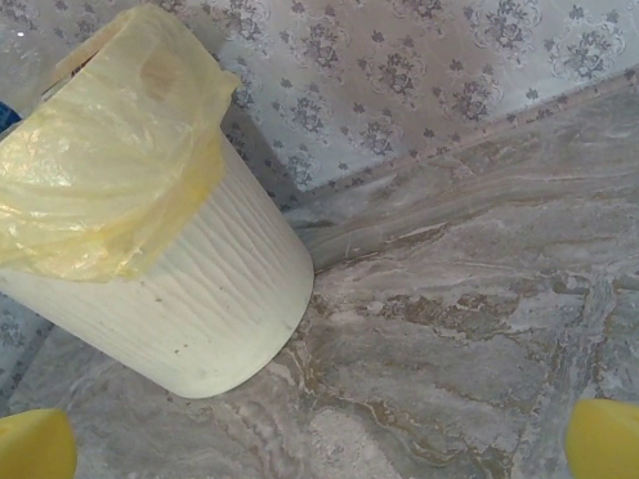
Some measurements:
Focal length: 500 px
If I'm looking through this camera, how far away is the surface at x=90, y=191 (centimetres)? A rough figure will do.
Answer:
33 cm.
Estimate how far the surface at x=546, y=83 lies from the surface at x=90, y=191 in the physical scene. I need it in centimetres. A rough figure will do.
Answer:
45 cm.
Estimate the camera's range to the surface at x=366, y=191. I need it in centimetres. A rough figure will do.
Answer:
60 cm.
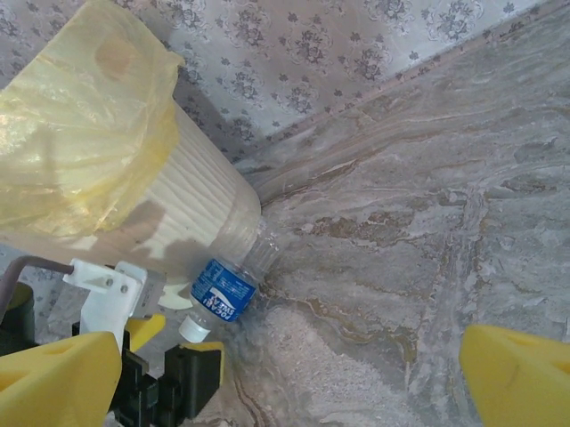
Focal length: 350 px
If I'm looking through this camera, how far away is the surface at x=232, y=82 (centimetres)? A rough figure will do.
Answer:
53 cm.
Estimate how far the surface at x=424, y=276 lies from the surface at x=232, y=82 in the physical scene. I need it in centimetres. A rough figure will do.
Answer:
39 cm.
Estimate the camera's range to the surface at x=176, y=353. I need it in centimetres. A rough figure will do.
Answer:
28 cm.
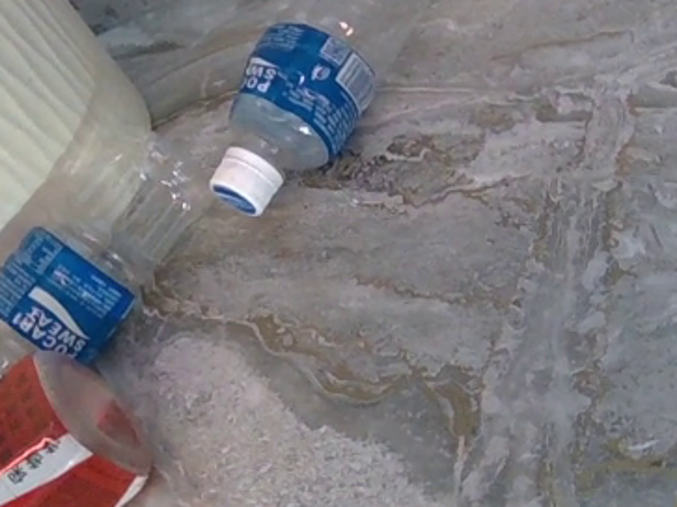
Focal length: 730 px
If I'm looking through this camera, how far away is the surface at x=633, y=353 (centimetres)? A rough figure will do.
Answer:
27 cm.
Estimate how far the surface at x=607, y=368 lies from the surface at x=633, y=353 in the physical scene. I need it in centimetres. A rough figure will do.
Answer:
1 cm.
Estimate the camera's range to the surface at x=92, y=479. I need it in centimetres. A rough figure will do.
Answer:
29 cm.
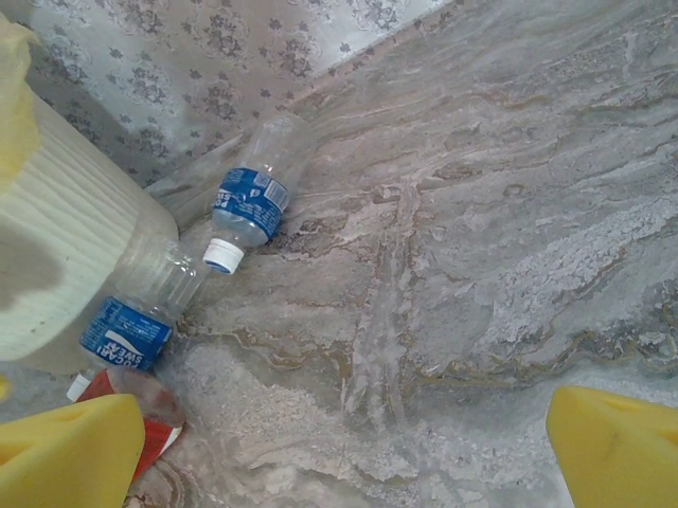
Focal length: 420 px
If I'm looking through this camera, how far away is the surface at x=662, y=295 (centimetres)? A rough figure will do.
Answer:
22 cm.
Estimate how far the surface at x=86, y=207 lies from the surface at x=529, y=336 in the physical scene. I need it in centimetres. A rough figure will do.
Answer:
37 cm.
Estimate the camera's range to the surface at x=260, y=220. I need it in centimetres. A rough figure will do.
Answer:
36 cm.
